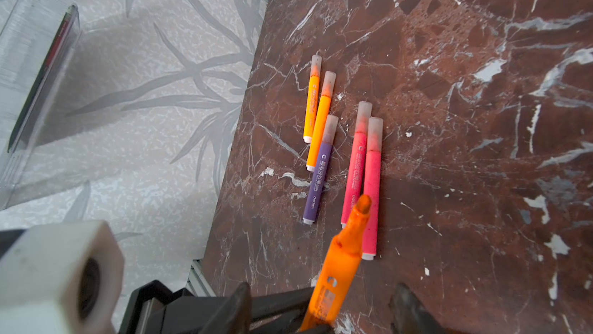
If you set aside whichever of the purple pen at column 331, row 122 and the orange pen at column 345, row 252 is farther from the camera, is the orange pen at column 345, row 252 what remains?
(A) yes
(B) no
(A) yes
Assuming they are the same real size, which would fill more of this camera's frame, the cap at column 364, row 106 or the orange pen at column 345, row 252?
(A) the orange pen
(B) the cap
(A) the orange pen
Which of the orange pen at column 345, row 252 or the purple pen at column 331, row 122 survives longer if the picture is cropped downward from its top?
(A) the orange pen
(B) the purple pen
(A) the orange pen
